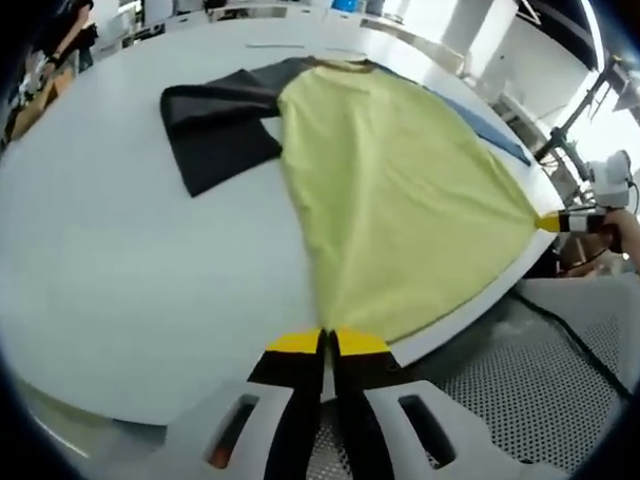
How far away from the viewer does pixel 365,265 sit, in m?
0.151 m

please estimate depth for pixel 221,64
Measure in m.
0.276 m

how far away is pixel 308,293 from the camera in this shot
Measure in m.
0.138 m

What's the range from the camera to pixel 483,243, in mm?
184 mm

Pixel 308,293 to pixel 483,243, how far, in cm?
18.2 cm

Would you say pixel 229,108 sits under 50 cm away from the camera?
yes

